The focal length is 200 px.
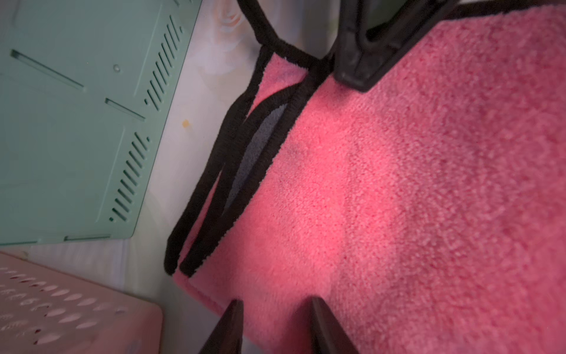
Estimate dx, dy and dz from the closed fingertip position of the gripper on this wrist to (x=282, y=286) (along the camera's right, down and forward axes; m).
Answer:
(0.002, -0.004, 0.001)

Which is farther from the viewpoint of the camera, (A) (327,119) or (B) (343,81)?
(A) (327,119)

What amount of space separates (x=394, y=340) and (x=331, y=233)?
0.04m

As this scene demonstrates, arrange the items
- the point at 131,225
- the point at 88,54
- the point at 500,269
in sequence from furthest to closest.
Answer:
the point at 131,225
the point at 88,54
the point at 500,269

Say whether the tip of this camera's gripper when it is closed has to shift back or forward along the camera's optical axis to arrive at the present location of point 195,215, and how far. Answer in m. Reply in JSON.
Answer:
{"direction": "forward", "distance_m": 0.028}

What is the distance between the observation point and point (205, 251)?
4.46 inches

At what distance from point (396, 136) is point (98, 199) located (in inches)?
6.59

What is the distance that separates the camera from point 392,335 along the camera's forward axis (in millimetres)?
78

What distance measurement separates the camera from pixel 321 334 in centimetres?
7.1

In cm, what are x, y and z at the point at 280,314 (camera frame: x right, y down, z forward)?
(0.1, 5.9, 9.5)

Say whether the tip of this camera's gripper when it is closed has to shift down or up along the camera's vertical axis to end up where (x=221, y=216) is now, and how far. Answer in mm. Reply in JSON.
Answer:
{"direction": "up", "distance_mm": 33}

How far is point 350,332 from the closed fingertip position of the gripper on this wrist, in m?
0.03

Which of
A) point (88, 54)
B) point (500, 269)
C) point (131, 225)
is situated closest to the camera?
point (500, 269)

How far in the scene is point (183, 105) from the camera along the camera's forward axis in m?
0.15

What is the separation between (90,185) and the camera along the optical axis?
0.11m

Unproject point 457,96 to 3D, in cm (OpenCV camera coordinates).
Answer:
(7.5, -3.5, 8.3)

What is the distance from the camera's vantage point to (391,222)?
8.6 cm

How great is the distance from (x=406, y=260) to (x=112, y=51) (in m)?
0.17

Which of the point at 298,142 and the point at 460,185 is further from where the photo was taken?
the point at 298,142

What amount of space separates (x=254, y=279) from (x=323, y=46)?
127 millimetres

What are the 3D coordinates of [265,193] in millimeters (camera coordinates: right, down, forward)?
(-8, 5, 109)

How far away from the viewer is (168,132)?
0.15 meters

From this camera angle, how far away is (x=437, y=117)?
0.09m

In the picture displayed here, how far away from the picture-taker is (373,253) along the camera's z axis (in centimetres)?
8.6

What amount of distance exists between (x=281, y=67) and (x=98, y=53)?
3.68 inches

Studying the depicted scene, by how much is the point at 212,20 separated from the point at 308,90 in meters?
0.10
